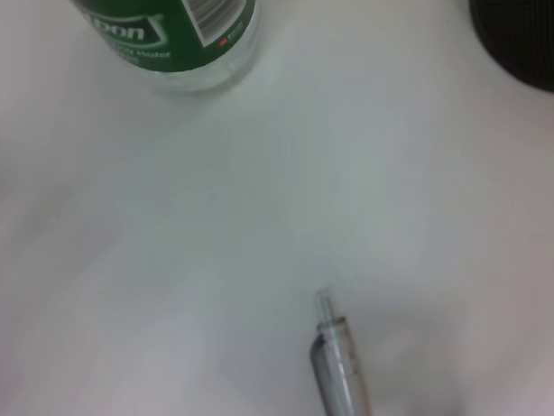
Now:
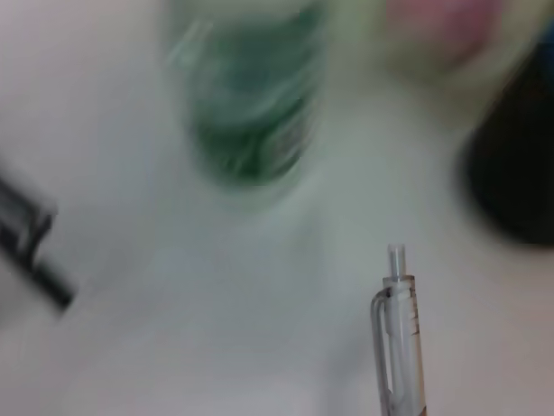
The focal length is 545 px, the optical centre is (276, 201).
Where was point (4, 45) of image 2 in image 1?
out of view
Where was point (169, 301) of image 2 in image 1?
[126, 206]
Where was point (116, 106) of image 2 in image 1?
out of view
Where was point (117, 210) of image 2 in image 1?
[35, 94]
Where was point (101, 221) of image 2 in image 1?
[17, 112]
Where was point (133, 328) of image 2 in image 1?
[87, 245]
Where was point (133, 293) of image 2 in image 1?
[79, 202]
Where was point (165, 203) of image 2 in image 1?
[97, 75]
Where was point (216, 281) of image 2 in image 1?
[183, 171]
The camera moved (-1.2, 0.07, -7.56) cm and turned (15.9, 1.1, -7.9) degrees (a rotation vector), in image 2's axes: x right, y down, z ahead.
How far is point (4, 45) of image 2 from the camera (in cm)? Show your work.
Same point in image 1: out of view, so can't triangulate
Depth ~ 34.4 cm
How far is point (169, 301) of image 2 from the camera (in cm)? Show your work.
Same point in image 1: (126, 206)
Lens distortion: small
With the camera's turn undone = (126, 206) rotated by (-15.9, -1.1, 7.9) degrees = (99, 339)
Shift in x = 99 - 169 = -70 px
Pixels from centre = 99 - 276 = -177 px
Depth = (focal length * move right - pixels from centre * move ahead) / shift = (545 * (-1.2) - (-177) * (-7.56)) / (-70) = (-654 - 1338.12) / (-70) = -1992.12 / (-70) = 28.5 cm
